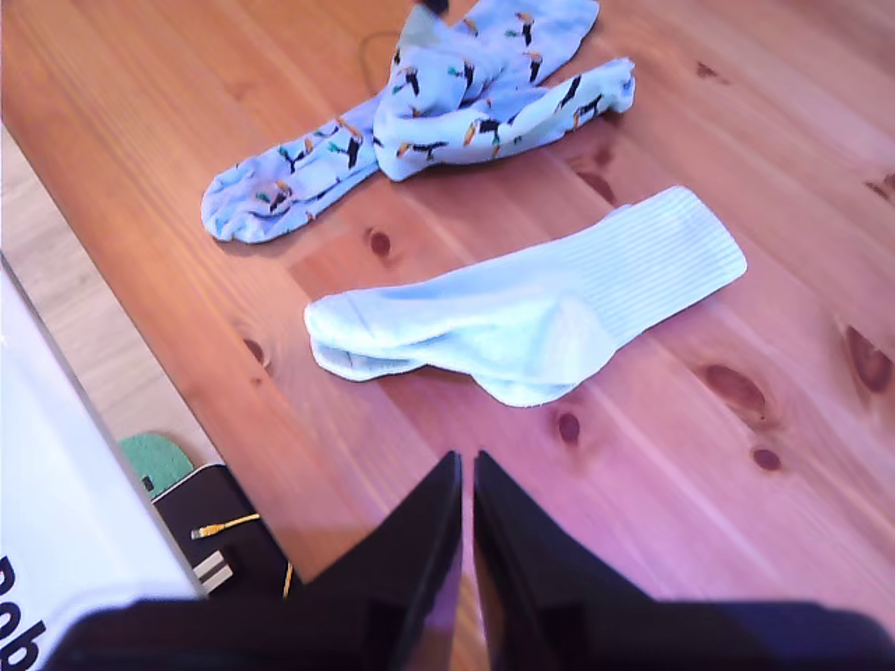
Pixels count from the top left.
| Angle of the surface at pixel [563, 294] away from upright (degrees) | 61 degrees |
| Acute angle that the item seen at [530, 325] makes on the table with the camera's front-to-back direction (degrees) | 65 degrees |
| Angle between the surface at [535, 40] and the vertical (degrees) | 85 degrees |
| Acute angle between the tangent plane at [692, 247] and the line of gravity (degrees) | 69 degrees |
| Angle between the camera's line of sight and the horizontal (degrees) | 64 degrees |
